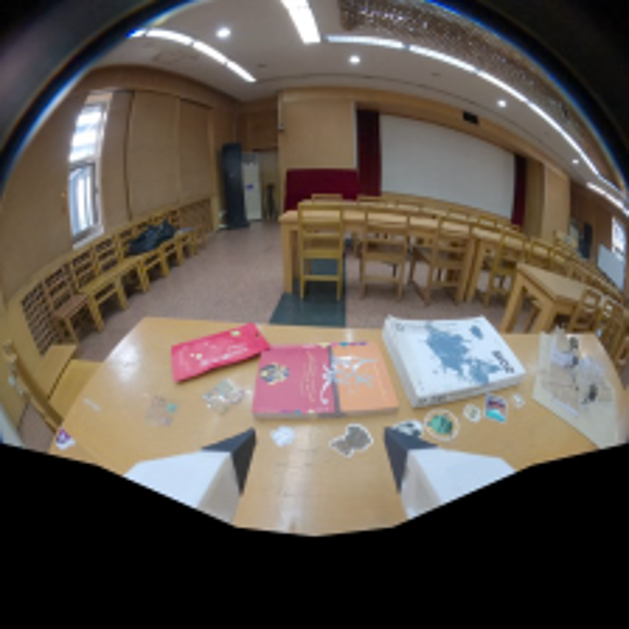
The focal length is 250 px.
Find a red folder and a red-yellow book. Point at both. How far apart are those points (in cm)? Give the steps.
Red folder: at (195, 358), depth ≈ 46.4 cm
Red-yellow book: at (324, 377), depth ≈ 42.5 cm
Offset in the image plane ≈ 26.6 cm
Depth offset = 46.4 − 42.5 = 3.9 cm
Straight-line distance = √(offset in the image plane² + depth offset²) = √(26.6² + 3.9²) = 26.9 cm
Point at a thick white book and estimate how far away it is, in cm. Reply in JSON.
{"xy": [456, 358], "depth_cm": 42.8}
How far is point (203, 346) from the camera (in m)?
0.497
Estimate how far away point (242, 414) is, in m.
0.369
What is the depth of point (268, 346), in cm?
49.8
